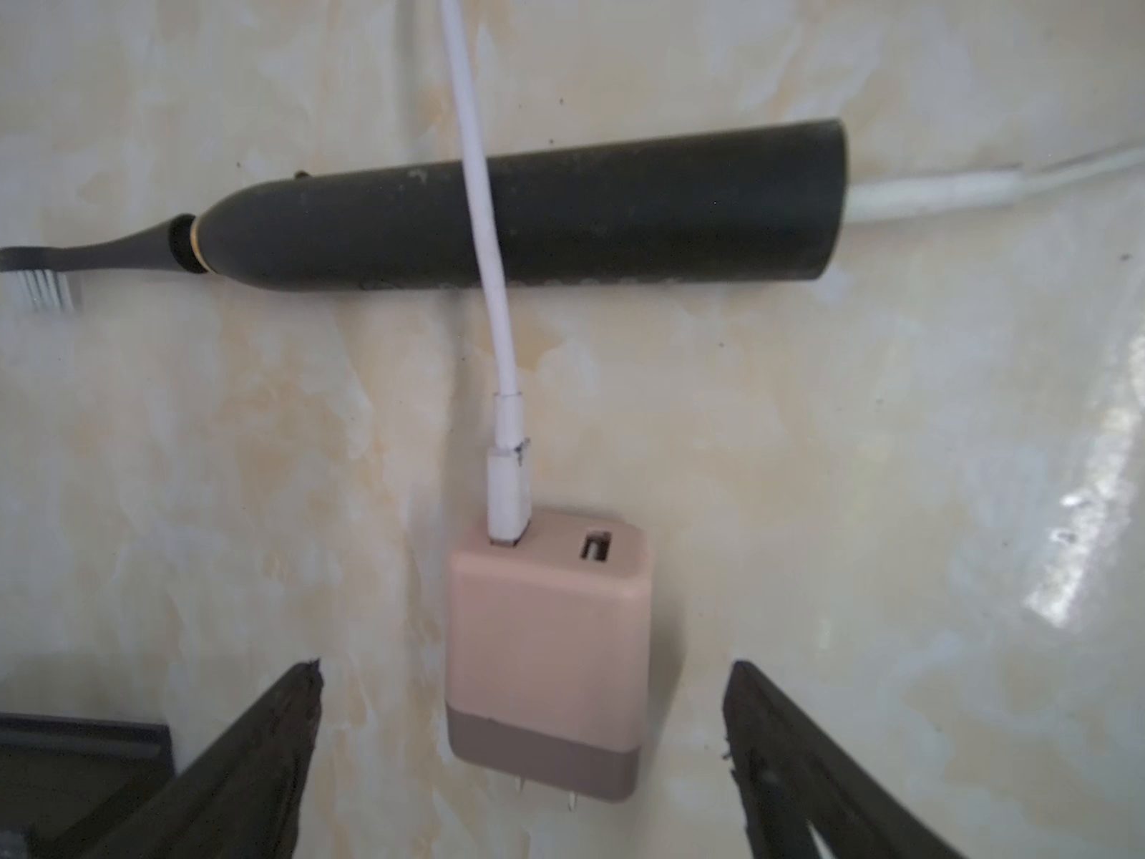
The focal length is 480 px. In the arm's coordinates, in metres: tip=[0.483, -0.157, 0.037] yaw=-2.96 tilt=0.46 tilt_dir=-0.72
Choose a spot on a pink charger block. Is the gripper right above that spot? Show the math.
Pink charger block: pixel (544, 656)
Going straight down, the gripper lands at: (526, 691)
Error right in the image ≈ 0.005 m
Error up in the image ≈ 0.009 m
Image right, in the arm's axes = (cos(yaw), sin(yaw)) = (cos(-2.96), sin(-2.96)) = (-0.984, -0.181)
Image up, in the arm's axes = (-sin(yaw), cos(yaw)) = (0.181, -0.984)
Move = error right * image right + error up * image up = 0.005 * (-0.984, -0.181) + 0.009 * (0.181, -0.984) = (-0.003, -0.010) m
New position = tip + move = (0.483, -0.157) + (-0.003, -0.010) = (0.480, -0.167) m
Distance to move = sqrt((-0.003)^2 + (-0.010)^2) = 0.010 m
Lined up (within 0.02 m)? 0.010 < 0.02, so yes
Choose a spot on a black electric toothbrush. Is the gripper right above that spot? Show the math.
Black electric toothbrush: pixel (513, 225)
Going straight down, the gripper lands at: (526, 691)
Error right in the image ≈ -0.003 m
Error up in the image ≈ 0.085 m
Image right, in the arm's axes = (cos(yaw), sin(yaw)) = (cos(-2.96), sin(-2.96)) = (-0.984, -0.181)
Image up, in the arm's axes = (-sin(yaw), cos(yaw)) = (0.181, -0.984)
Move = error right * image right + error up * image up = -0.003 * (-0.984, -0.181) + 0.085 * (0.181, -0.984) = (0.018, -0.083) m
New position = tip + move = (0.483, -0.157) + (0.018, -0.083) = (0.501, -0.240) m
Distance to move = sqrt(0.018^2 + (-0.083)^2) = 0.085 m
Lined up (within 0.02 m)? 0.085 >= 0.02, so no
